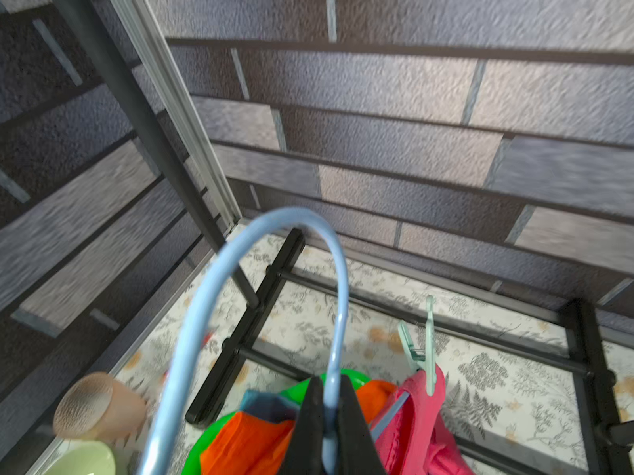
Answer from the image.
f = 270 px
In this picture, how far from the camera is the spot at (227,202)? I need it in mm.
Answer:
Around 711mm.
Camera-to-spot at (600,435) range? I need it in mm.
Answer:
Around 344mm.
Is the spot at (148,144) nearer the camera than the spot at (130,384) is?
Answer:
Yes.
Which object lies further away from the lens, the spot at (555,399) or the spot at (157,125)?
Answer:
The spot at (555,399).
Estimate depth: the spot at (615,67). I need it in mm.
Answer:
Around 258mm.
